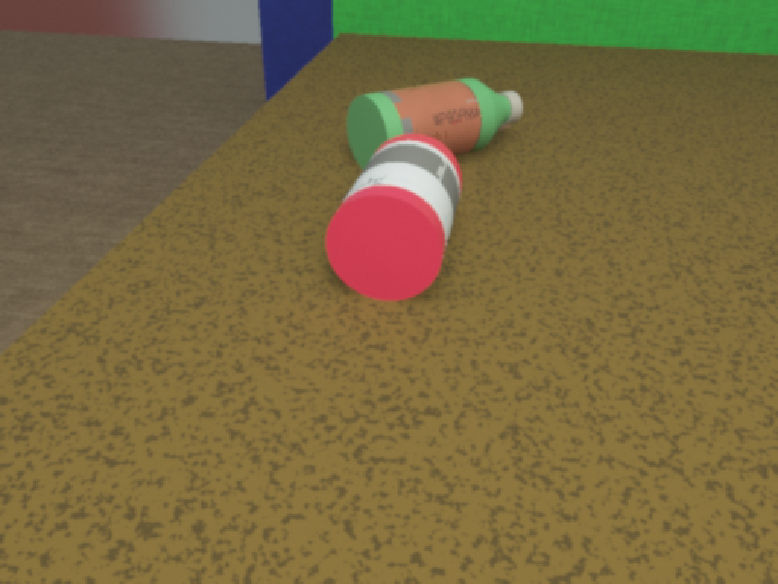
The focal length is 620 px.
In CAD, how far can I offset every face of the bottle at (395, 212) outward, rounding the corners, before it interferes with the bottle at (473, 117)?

2.6 centimeters

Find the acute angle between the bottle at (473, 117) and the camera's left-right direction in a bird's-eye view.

34 degrees

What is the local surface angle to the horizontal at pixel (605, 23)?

90 degrees

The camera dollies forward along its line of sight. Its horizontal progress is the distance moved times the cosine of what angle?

33 degrees

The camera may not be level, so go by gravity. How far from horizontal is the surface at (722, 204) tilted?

0 degrees

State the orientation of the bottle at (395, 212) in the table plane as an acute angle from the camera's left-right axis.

78 degrees

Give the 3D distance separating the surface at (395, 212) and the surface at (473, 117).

23.4 centimeters

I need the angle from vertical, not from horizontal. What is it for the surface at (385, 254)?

0 degrees

